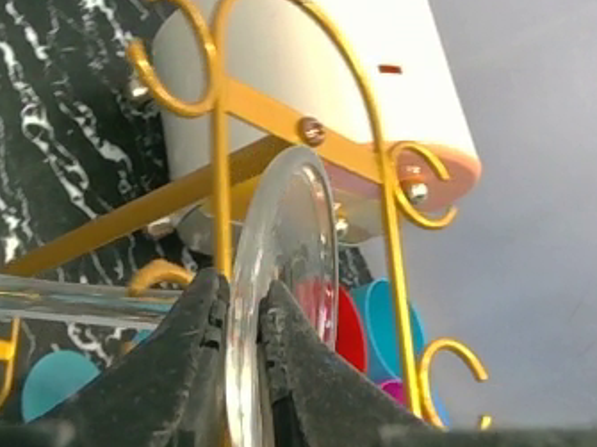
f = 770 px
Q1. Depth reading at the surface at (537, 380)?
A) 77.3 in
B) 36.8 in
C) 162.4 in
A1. B

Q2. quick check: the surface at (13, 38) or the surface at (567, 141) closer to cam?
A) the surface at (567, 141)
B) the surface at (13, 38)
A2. B

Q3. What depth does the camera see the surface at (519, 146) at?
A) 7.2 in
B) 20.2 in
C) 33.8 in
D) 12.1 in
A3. C

